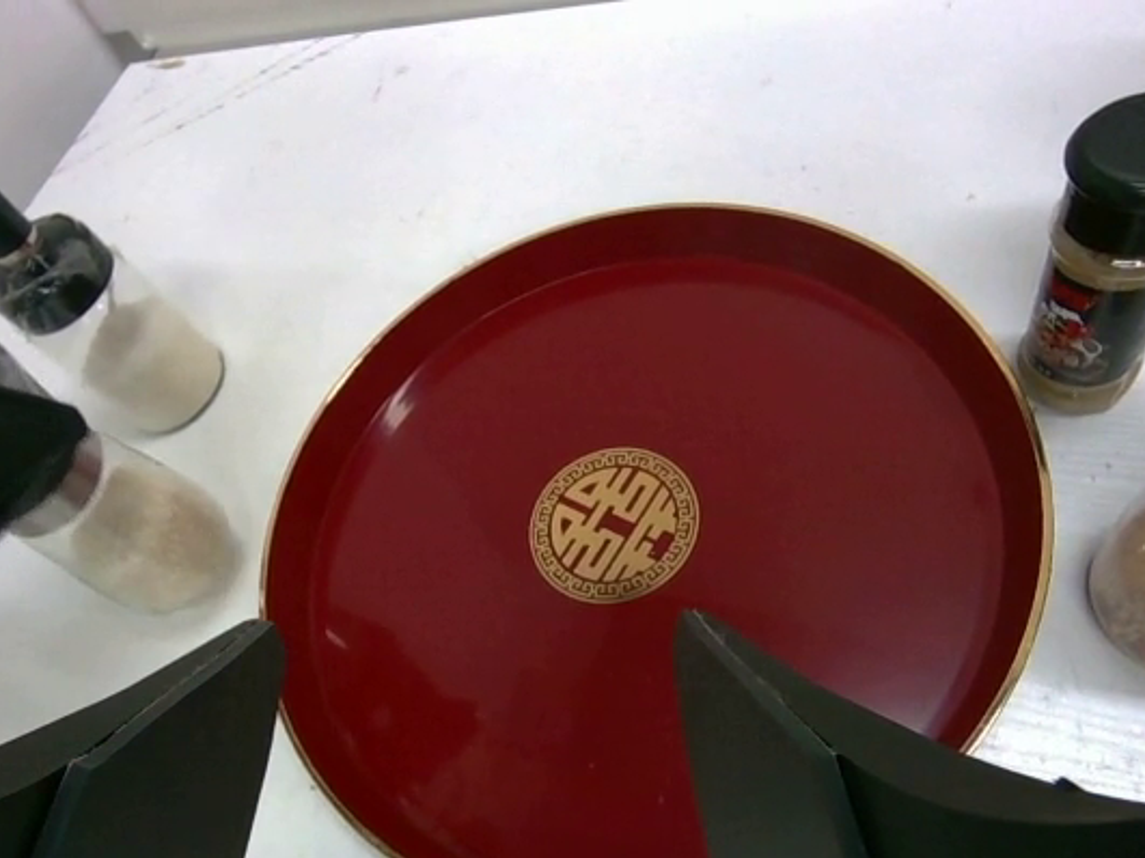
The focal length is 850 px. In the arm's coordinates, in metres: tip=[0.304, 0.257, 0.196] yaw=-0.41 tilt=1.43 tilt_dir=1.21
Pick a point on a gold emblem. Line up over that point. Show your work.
Gold emblem: at (613, 527)
Spot straight below the gripper: (667, 827)
Offset right in the picture ≈ -0.008 m
Offset up in the picture ≈ 0.117 m
Picture right, in the arm's axes = (cos(yaw), sin(yaw)) = (cos(-0.41), sin(-0.41)) = (0.917, -0.399)
Picture up, in the arm's axes = (-sin(yaw), cos(yaw)) = (0.399, 0.917)
Move = offset right * picture right + offset up * picture up = -0.008 * (0.917, -0.399) + 0.117 * (0.399, 0.917) = (0.039, 0.110) m
Goal = tip + move = (0.304, 0.257) + (0.039, 0.110) = (0.343, 0.367) m
Distance to move = sqrt(0.039^2 + 0.110^2) = 0.117 m
Already lined up (within 0.02 m)? 0.117 >= 0.02, so no
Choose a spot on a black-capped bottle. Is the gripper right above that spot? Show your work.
Black-capped bottle: at (143, 365)
Spot straight below the gripper: (667, 827)
Offset right in the picture ≈ -0.235 m
Offset up in the picture ≈ 0.236 m
Picture right, in the arm's axes = (cos(yaw), sin(yaw)) = (cos(-0.41), sin(-0.41)) = (0.917, -0.399)
Picture up, in the arm's axes = (-sin(yaw), cos(yaw)) = (0.399, 0.917)
Move = offset right * picture right + offset up * picture up = -0.235 * (0.917, -0.399) + 0.236 * (0.399, 0.917) = (-0.121, 0.310) m
Goal = tip + move = (0.304, 0.257) + (-0.121, 0.310) = (0.183, 0.567) m
Distance to move = sqrt((-0.121)^2 + 0.310^2) = 0.333 m
Lined up (within 0.02 m)? 0.333 >= 0.02, so no
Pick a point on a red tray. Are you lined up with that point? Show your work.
Red tray: at (660, 410)
Spot straight below the gripper: (667, 827)
Offset right in the picture ≈ 0.016 m
Offset up in the picture ≈ 0.168 m
Picture right, in the arm's axes = (cos(yaw), sin(yaw)) = (cos(-0.41), sin(-0.41)) = (0.917, -0.399)
Picture up, in the arm's axes = (-sin(yaw), cos(yaw)) = (0.399, 0.917)
Move = offset right * picture right + offset up * picture up = 0.016 * (0.917, -0.399) + 0.168 * (0.399, 0.917) = (0.082, 0.148) m
Goal = tip + move = (0.304, 0.257) + (0.082, 0.148) = (0.386, 0.405) m
Distance to move = sqrt(0.082^2 + 0.148^2) = 0.169 m
Lined up (within 0.02 m)? 0.169 >= 0.02, so no
